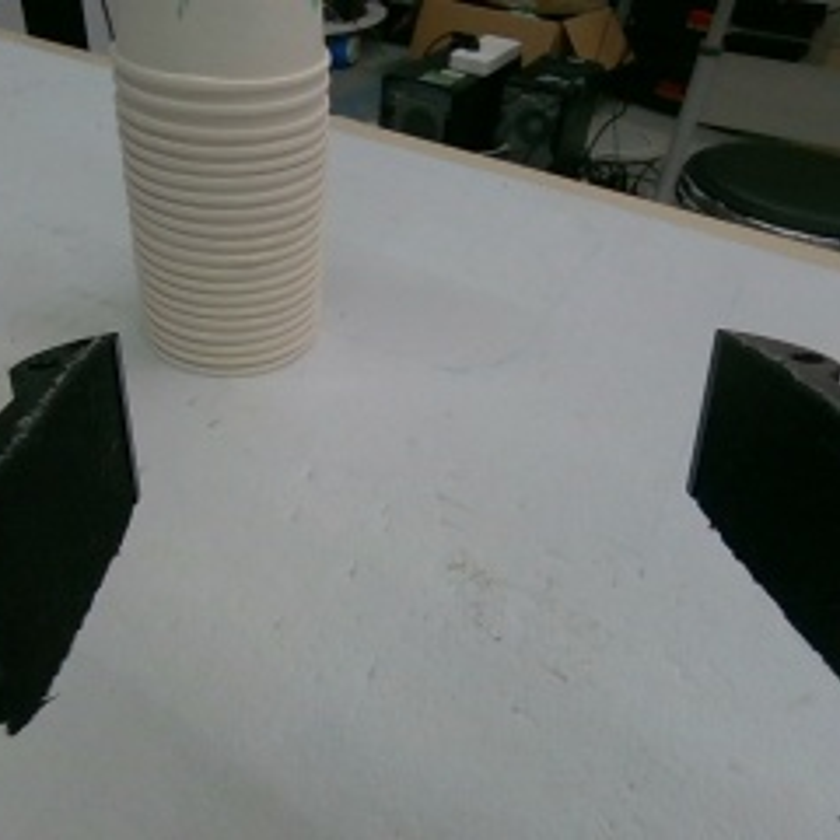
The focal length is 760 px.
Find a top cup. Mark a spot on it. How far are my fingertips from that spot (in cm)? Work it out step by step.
Where the fingertips would meet: pixel (413, 463), depth ≈ 11.2 cm
Top cup: pixel (222, 40), depth ≈ 21.9 cm
Forward = object depth - fingertip depth = 21.9 - 11.2 = 10.7 cm
Right of the fingertips ≈ -4.7 cm
Down from the fingertips ≈ -11.6 cm
Distance = √(forward² + right² + down²) = √(10.7² + (-4.7)² + (-11.6)²) = 16.5 cm
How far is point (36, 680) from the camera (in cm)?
8.1
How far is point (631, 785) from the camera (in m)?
0.18
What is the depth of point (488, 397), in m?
0.29
